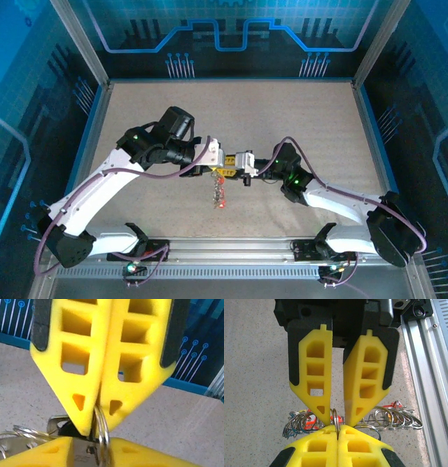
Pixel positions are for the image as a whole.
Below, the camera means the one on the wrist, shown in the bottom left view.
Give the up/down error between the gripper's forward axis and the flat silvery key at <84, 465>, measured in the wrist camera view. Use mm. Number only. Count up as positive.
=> -14
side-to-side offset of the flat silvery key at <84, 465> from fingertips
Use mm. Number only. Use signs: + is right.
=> -2
